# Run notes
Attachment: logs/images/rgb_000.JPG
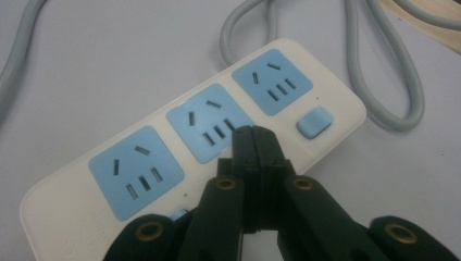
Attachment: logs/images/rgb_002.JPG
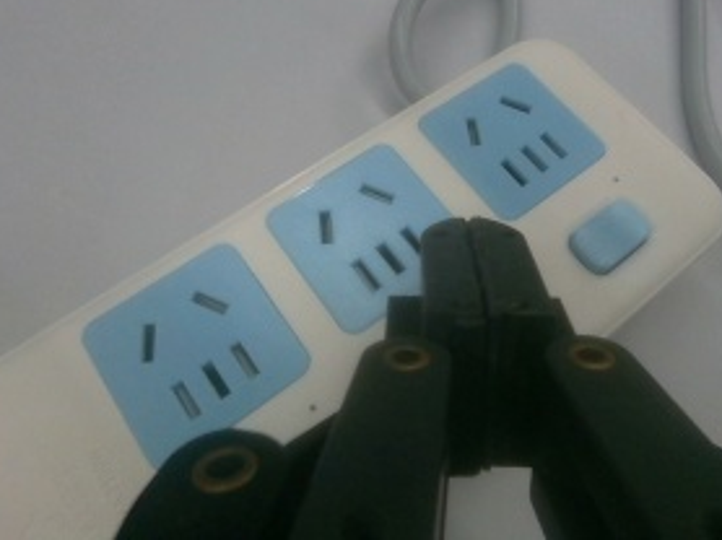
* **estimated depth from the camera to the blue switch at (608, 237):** 12.5 cm
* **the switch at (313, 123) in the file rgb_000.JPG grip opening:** 1.1 cm
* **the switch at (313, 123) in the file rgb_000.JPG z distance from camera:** 12.0 cm
